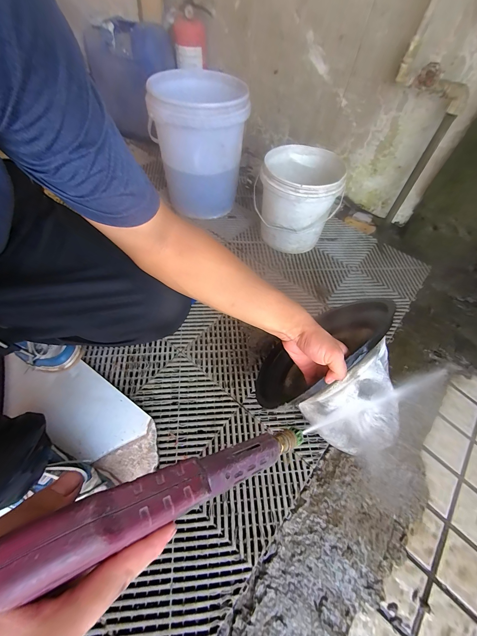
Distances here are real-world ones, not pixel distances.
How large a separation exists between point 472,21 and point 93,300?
43.87 inches

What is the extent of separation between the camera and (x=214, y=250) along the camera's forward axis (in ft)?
1.181

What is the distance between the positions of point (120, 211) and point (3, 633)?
0.299m

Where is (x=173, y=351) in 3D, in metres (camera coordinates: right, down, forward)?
(-0.167, 0.086, 0.675)

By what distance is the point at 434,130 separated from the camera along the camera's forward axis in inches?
32.05

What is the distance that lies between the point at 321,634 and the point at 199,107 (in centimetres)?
114.8

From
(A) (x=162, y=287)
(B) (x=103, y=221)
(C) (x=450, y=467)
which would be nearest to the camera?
(B) (x=103, y=221)

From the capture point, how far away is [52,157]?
21.8cm

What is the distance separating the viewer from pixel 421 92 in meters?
0.762

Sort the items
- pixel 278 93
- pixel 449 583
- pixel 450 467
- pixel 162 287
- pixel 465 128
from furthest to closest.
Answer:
pixel 278 93 > pixel 465 128 > pixel 450 467 > pixel 449 583 > pixel 162 287

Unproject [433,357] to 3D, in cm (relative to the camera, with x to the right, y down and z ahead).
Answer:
(56.1, 11.2, 75.9)

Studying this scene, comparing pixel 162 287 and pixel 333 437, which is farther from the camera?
pixel 333 437

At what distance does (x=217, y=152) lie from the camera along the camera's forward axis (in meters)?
0.781

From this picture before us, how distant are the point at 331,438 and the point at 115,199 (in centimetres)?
54.6

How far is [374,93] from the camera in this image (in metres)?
0.860

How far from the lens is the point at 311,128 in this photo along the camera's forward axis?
103.3 centimetres

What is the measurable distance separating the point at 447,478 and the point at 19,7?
37.91 inches

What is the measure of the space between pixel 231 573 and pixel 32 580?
0.468 metres

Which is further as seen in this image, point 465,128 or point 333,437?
point 465,128

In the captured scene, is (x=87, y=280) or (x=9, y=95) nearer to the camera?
(x=9, y=95)

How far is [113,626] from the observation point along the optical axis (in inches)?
16.33

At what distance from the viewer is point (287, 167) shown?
2.926 feet

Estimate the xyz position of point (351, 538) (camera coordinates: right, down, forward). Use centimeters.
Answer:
(22.1, 43.2, 51.9)
